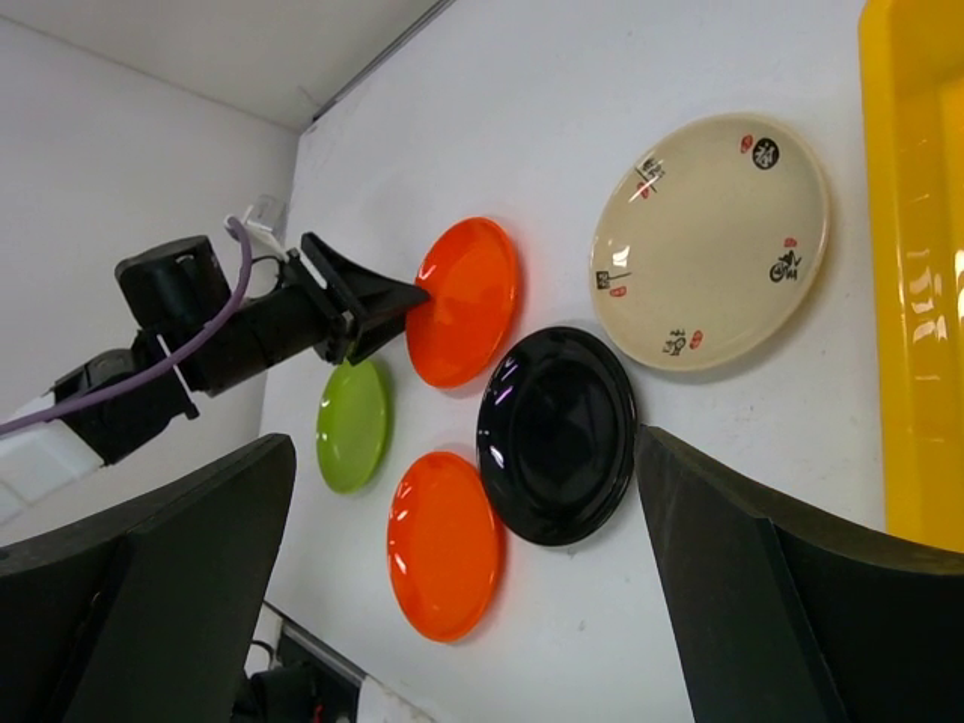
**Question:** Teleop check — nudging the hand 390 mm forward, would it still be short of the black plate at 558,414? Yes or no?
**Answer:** No.

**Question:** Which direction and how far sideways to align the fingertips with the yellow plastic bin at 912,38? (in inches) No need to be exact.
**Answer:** Right 7 in.

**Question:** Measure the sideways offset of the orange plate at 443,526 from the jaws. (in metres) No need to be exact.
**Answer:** Left 0.03 m.

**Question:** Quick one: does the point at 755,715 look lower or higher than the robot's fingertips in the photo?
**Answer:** Lower.

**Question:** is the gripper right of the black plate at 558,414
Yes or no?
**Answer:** No.

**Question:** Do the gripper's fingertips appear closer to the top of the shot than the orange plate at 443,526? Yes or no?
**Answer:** Yes.

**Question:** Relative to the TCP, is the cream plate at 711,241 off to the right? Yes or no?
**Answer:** Yes.

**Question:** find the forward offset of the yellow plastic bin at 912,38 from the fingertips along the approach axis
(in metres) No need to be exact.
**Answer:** 0.18 m.

